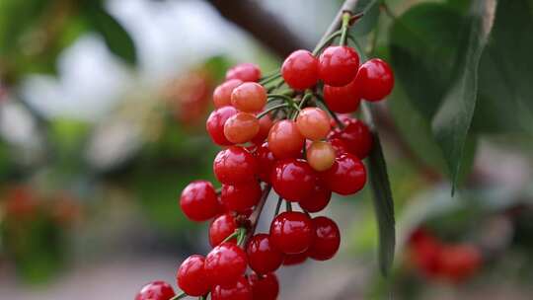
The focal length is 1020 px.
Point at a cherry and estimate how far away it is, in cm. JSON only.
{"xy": [345, 175], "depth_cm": 41.2}
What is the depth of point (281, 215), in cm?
41.0
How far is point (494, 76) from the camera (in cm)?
50.0
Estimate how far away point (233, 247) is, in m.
0.395
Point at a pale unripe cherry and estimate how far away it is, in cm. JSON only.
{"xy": [249, 97], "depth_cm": 41.2}
